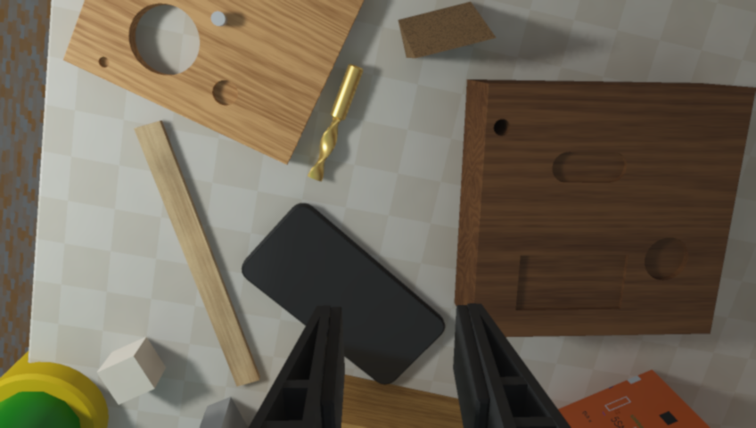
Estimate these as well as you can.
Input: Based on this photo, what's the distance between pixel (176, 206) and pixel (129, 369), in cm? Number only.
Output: 12.2
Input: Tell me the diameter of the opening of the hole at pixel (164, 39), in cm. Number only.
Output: 4.5
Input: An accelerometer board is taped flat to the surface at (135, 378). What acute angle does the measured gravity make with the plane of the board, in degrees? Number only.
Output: 90
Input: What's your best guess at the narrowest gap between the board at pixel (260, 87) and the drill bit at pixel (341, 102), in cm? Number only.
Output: 0.9
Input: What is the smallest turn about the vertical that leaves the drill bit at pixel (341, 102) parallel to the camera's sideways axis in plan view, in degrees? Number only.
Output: 69
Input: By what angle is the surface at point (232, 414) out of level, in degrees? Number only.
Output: 90
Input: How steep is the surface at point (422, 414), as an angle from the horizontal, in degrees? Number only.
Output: 90
